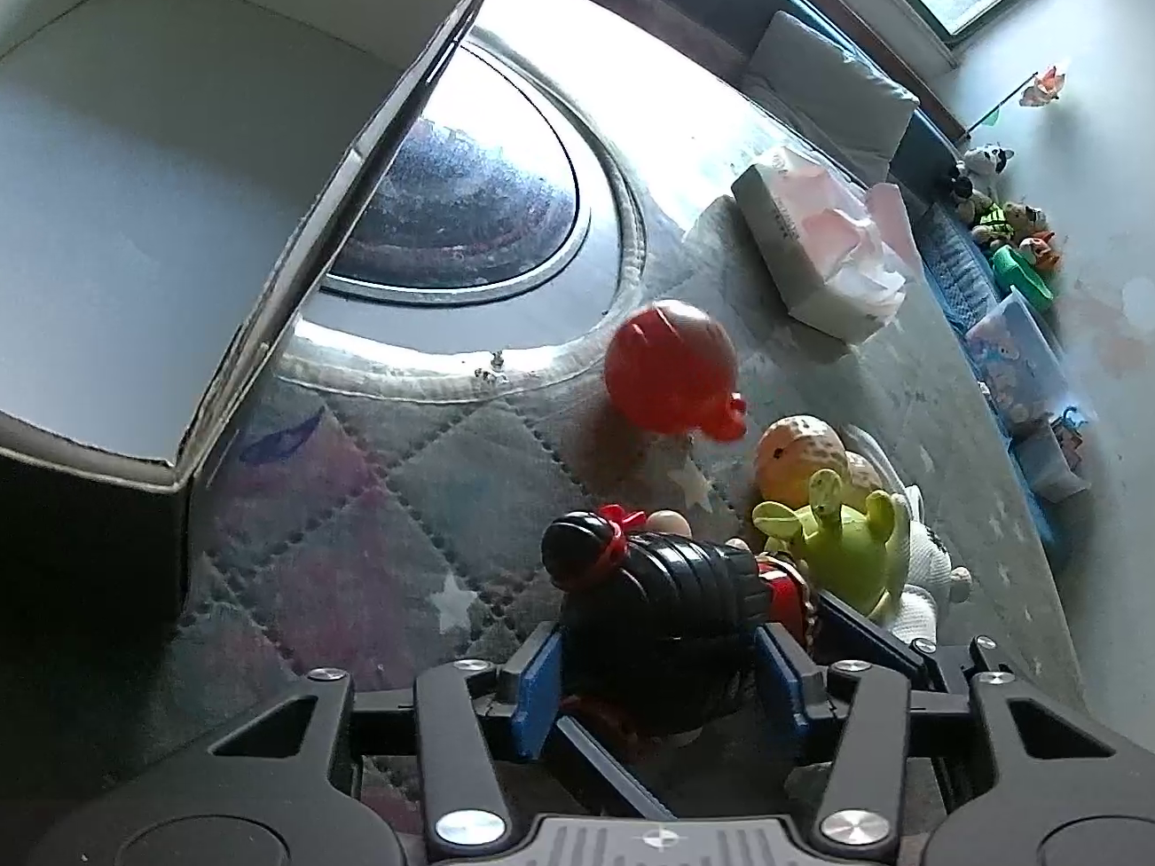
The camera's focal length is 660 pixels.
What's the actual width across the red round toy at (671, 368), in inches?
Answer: Probably around 1.9 in.
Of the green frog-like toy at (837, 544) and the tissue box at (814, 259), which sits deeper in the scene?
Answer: The tissue box is further away.
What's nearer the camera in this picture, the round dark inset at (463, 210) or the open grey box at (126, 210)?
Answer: I'd say the open grey box.
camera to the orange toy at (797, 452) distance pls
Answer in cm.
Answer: I'd say 26.3 cm.
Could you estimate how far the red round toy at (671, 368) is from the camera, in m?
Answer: It's 0.225 m away.
